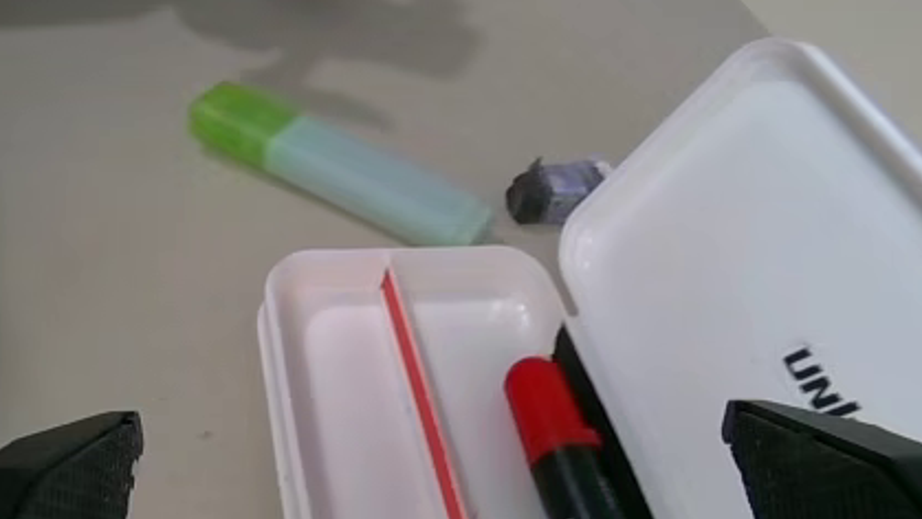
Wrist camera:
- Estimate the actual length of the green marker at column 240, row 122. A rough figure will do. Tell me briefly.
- Roughly 110 mm at its longest.
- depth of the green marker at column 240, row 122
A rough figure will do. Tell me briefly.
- Close to 296 mm.
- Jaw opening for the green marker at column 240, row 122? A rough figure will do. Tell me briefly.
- Looks like 25 mm.
